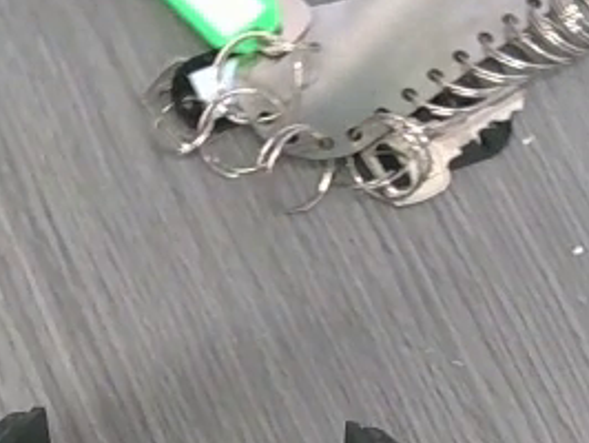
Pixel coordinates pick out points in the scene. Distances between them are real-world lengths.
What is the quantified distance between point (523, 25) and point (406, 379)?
0.109 meters

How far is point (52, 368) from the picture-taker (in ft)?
0.693

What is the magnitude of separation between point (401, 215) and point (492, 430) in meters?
0.063

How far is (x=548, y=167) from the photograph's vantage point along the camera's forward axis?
26.0cm

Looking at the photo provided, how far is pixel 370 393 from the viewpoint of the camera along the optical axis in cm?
22.8

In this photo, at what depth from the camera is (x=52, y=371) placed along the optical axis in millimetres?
211

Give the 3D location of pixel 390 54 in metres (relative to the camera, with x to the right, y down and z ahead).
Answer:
(0.026, -0.046, 0.253)

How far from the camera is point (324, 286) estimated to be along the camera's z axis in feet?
0.769

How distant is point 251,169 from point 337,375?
0.060 metres

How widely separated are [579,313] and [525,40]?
0.262ft

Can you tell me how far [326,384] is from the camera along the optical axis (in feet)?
0.742

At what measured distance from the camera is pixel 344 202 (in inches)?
9.57

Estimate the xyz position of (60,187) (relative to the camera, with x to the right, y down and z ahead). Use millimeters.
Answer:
(-62, -9, 227)

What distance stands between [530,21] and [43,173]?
5.76 inches

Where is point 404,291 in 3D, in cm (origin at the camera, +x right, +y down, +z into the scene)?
(2.9, 1.9, 23.9)

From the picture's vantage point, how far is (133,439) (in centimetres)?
21.0

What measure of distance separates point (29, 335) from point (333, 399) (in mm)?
80

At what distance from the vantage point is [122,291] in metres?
0.222
